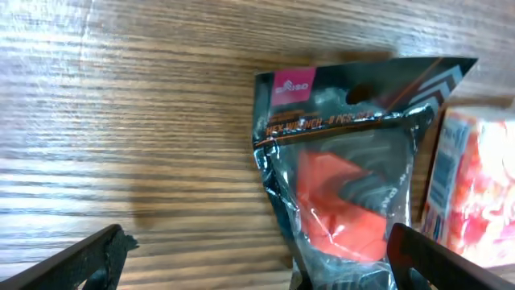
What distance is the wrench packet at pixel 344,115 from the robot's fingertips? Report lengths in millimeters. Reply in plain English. Right now, the wrench packet at pixel 344,115 is 56 mm from the gripper tips.
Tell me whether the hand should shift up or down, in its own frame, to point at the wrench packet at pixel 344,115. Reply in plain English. In the gripper frame, pointing straight at the wrench packet at pixel 344,115 requires the gripper to move up.
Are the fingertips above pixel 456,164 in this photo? No.
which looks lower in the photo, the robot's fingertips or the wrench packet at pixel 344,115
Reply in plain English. The robot's fingertips are lower in the photo.
